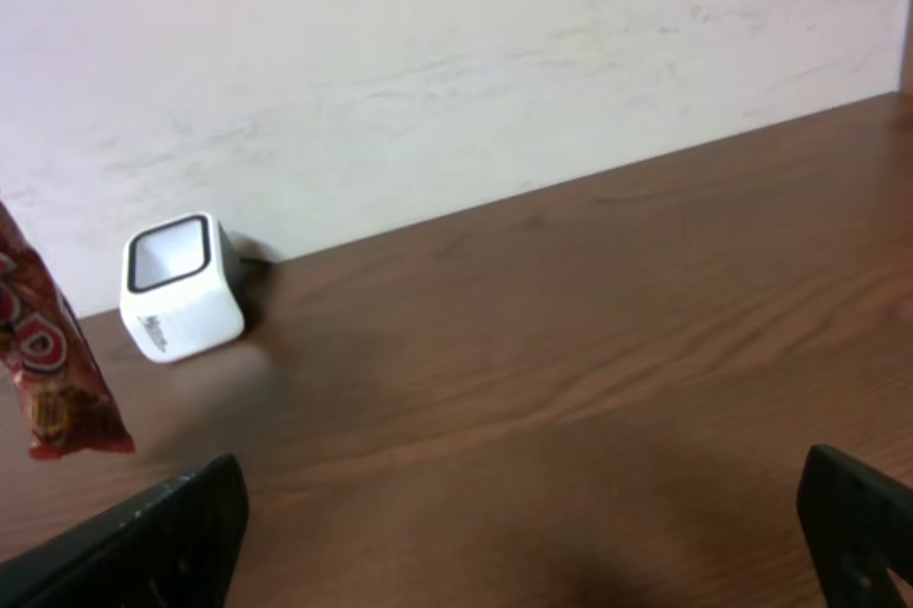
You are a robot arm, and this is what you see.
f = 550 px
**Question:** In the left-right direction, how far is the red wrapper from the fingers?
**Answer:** left: 24.0 cm

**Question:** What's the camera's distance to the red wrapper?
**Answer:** 26.9 cm

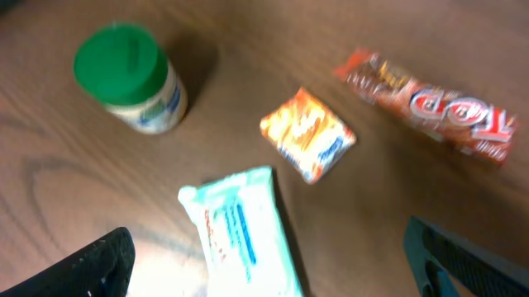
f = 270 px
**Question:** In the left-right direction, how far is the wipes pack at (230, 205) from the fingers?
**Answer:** left: 2.7 cm

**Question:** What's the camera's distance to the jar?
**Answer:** 19.7 cm

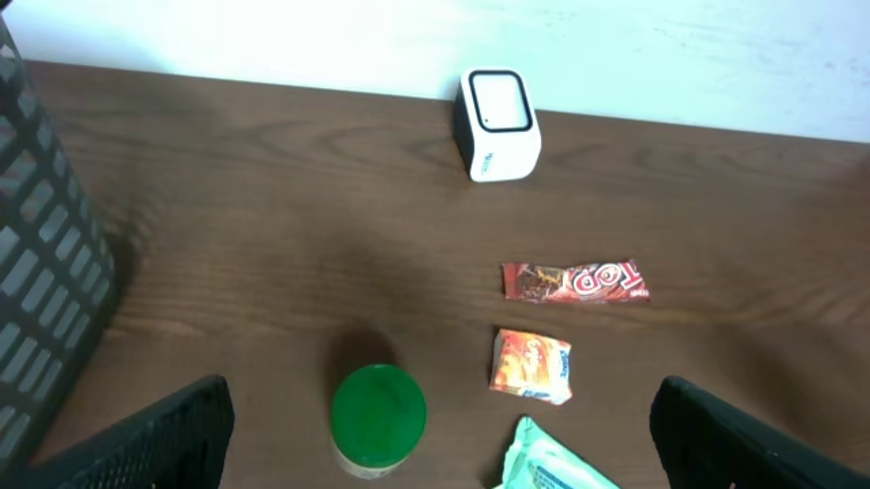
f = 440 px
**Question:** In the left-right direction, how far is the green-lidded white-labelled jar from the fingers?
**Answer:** left: 4.1 cm

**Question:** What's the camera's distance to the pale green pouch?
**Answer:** 35.4 cm

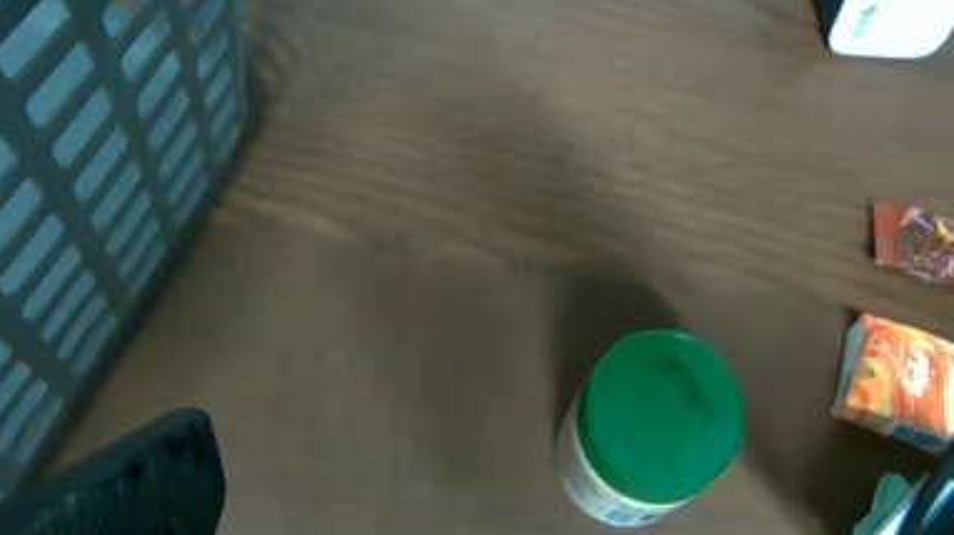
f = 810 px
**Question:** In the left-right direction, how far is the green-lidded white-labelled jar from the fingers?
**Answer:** right: 2.1 cm

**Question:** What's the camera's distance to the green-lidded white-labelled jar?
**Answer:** 31.8 cm

